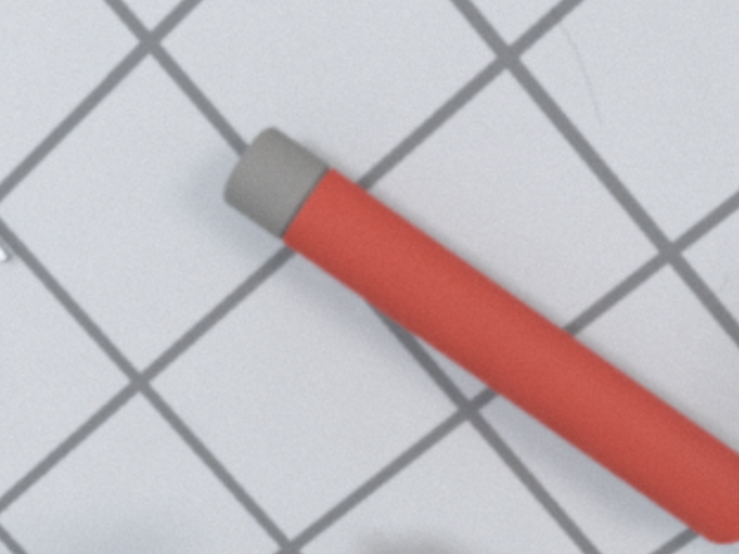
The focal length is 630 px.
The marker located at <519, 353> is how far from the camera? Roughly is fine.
5in.

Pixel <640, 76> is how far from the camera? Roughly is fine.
5in.

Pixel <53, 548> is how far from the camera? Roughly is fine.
5in.

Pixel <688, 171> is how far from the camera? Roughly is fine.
5in.

